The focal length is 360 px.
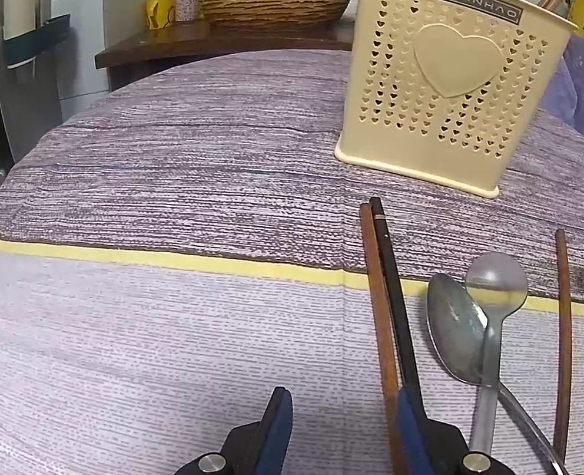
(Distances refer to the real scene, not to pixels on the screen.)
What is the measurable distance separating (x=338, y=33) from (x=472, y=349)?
0.81 m

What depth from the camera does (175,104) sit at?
0.35 meters

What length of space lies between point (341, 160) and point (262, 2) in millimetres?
618

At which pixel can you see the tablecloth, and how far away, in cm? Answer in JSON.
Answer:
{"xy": [167, 332], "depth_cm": 15.3}

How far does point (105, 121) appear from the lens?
0.33 m

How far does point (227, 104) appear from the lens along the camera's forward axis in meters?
0.35

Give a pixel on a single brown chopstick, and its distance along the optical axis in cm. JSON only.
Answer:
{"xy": [564, 332], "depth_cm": 15.3}

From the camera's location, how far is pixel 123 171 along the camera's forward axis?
0.838ft

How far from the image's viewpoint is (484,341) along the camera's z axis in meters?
0.14

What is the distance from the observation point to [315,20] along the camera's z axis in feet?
2.43

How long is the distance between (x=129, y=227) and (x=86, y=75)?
835 mm

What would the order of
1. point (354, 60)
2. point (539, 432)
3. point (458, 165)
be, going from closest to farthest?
point (539, 432), point (354, 60), point (458, 165)

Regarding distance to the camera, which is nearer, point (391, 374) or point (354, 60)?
point (391, 374)

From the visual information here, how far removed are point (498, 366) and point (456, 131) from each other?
0.17 m

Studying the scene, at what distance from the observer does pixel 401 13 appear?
0.607 ft

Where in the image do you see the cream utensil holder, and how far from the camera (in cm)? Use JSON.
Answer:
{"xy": [454, 83], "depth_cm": 20.4}

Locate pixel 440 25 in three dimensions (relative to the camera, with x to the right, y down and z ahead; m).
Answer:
(0.083, -0.136, 0.182)

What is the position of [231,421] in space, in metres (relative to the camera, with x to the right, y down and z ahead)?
(-0.025, 0.068, 0.124)

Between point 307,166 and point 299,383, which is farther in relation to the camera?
point 307,166

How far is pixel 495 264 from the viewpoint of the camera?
18.9cm
